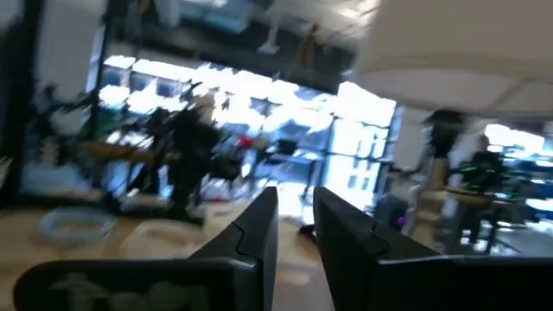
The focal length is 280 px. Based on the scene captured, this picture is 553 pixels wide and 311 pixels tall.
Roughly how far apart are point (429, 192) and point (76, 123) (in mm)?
2468

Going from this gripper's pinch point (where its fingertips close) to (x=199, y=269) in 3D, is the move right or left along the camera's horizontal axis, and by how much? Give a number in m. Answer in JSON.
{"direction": "left", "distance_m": 0.020}

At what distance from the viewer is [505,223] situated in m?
3.738

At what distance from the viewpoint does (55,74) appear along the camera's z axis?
7.732 feet

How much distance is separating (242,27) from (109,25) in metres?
2.423

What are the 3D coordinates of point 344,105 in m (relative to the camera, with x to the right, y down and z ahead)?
(1.145, -0.806, 4.684)

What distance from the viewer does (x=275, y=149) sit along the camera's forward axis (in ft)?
14.984

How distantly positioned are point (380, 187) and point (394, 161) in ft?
1.614

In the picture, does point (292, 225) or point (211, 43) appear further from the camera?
point (211, 43)

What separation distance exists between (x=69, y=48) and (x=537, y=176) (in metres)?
5.657

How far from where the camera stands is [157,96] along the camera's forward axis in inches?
145.96

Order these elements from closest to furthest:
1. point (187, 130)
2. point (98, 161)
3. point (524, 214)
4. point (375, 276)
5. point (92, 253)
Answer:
point (375, 276) → point (92, 253) → point (187, 130) → point (98, 161) → point (524, 214)

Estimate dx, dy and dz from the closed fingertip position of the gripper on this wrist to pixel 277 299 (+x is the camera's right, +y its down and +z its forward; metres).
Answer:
(-0.007, 0.209, 0.328)

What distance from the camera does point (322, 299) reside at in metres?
0.439

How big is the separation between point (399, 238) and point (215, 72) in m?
4.433

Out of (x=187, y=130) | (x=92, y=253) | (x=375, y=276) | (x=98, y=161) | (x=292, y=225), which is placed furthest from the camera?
(x=98, y=161)

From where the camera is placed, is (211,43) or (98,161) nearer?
(98,161)

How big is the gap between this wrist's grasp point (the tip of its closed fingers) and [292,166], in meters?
4.536

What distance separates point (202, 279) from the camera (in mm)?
34

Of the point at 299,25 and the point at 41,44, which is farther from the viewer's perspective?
the point at 299,25

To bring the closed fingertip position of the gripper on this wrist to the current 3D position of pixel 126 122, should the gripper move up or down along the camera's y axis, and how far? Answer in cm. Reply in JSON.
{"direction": "up", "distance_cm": 28.3}

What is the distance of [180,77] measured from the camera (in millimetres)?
4032

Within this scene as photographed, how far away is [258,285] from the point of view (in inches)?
1.98

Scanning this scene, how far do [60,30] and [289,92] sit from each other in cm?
299.8

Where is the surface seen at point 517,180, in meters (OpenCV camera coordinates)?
(3.260, 0.363, 3.747)

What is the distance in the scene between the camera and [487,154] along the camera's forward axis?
12.166ft

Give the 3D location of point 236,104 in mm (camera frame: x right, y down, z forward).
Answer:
(-611, -765, 4370)
